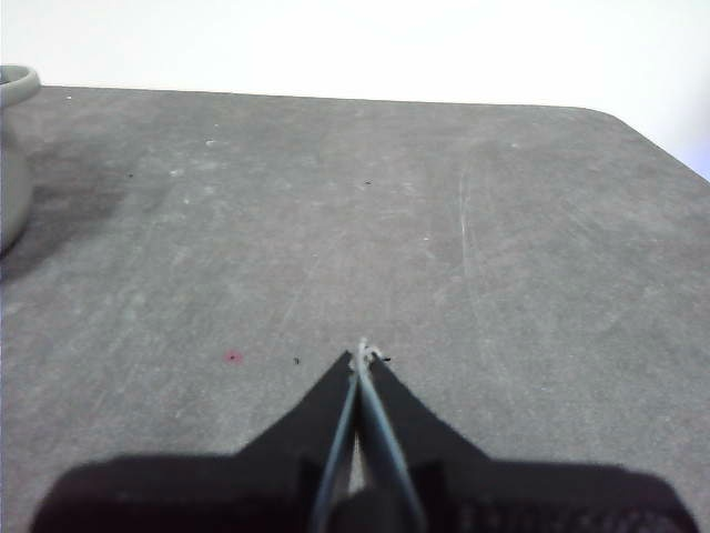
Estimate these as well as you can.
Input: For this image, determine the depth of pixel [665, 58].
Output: Roughly 70.4 cm from the viewpoint.
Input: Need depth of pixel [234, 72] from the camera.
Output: Approximately 69.5 cm.
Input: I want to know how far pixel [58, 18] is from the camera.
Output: Pixel [58, 18] sits about 64.4 cm away.
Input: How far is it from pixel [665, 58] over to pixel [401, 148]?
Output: Somewhere around 42.7 cm.
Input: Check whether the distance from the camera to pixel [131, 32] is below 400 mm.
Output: No.
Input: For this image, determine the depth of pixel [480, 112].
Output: It's about 72.0 cm away.
